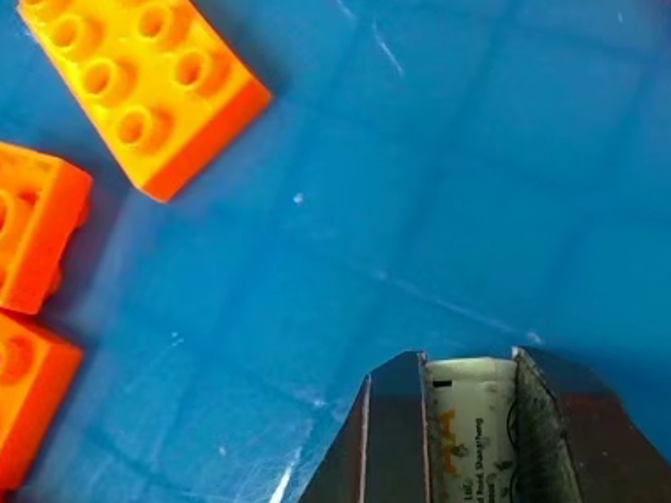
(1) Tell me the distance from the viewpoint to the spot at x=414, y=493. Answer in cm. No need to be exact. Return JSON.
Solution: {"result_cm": 7}
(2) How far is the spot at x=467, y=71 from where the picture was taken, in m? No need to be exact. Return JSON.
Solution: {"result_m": 0.13}
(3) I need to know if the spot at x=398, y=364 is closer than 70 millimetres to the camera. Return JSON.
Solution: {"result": false}
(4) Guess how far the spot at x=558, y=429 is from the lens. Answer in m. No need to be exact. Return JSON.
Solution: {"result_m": 0.07}
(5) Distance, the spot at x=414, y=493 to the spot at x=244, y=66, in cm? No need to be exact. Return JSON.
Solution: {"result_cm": 11}
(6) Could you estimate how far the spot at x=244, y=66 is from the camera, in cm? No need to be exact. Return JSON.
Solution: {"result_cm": 15}
